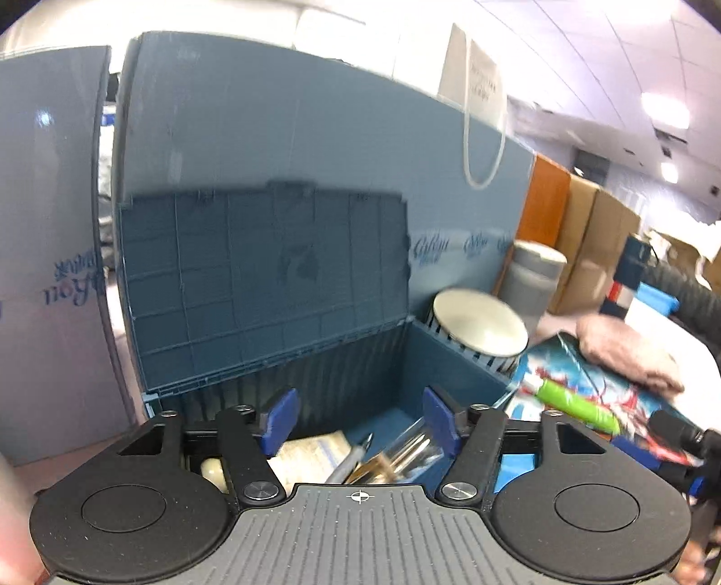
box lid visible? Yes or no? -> Yes.
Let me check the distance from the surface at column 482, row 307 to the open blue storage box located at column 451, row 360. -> 126mm.
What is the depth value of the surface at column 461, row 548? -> 42mm.
